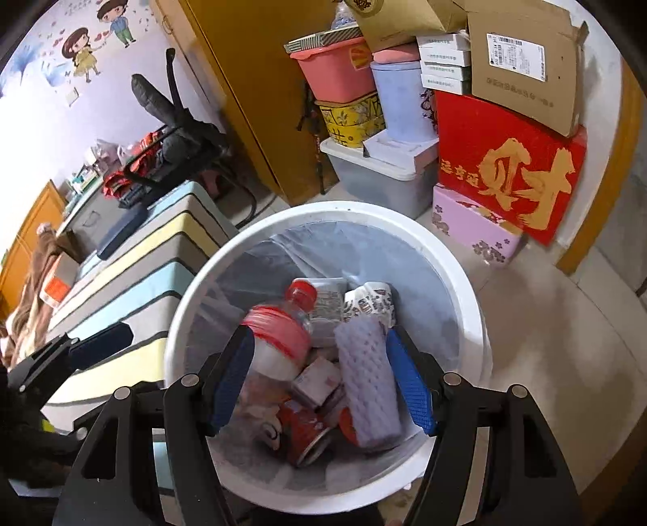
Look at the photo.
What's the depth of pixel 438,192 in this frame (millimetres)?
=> about 662mm
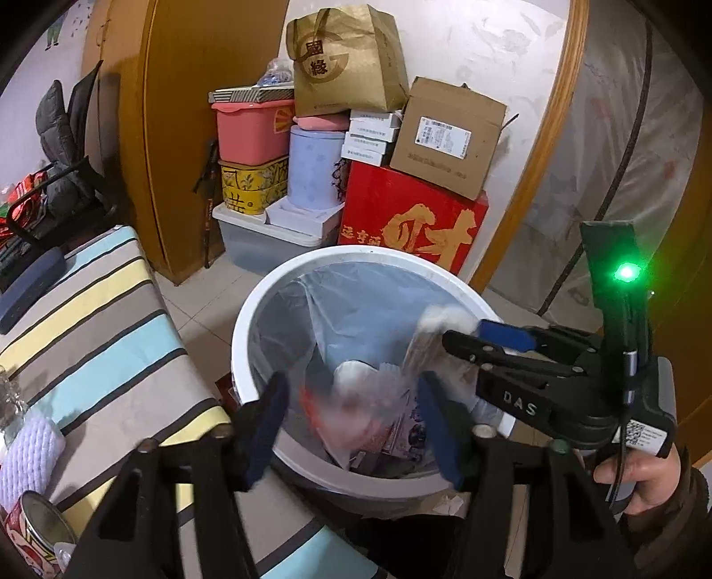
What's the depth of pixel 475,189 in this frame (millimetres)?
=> about 568mm
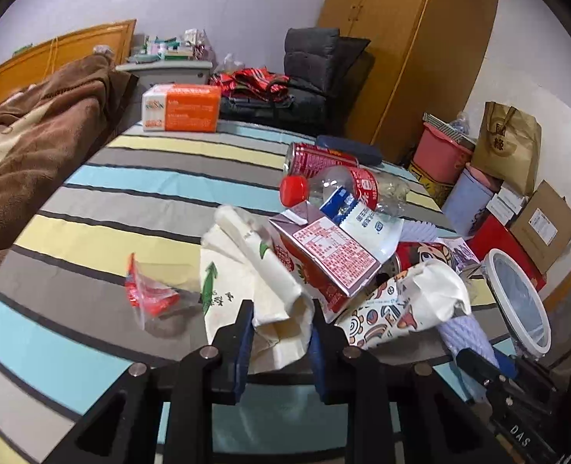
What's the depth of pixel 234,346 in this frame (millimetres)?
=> about 79mm
